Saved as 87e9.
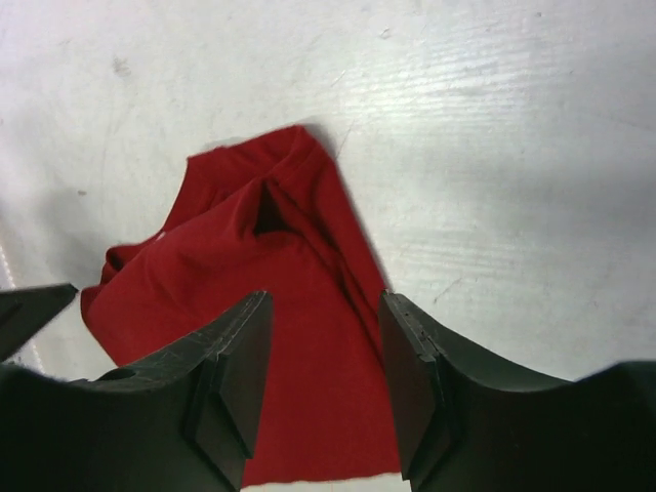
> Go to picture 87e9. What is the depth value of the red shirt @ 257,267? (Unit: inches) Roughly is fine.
approximately 10 inches
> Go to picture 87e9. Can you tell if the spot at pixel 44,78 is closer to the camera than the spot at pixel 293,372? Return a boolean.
false
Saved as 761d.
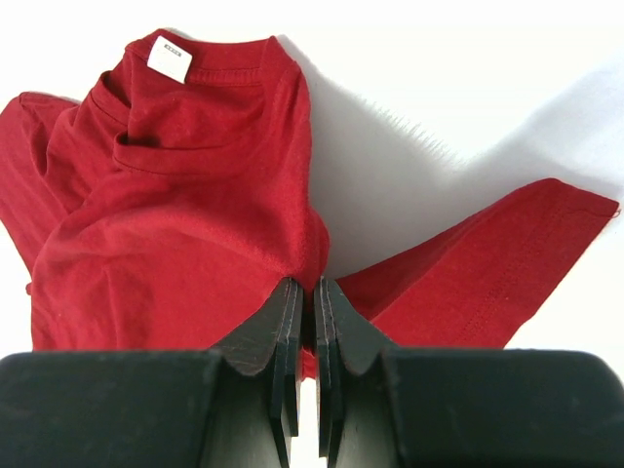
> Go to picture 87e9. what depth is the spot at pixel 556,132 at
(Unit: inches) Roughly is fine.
approximately 7 inches
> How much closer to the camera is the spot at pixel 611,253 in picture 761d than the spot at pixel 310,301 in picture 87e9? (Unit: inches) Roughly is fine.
3 inches
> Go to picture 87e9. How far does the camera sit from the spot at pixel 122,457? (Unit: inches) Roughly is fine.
approximately 2 inches
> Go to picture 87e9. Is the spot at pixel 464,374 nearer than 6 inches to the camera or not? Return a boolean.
true
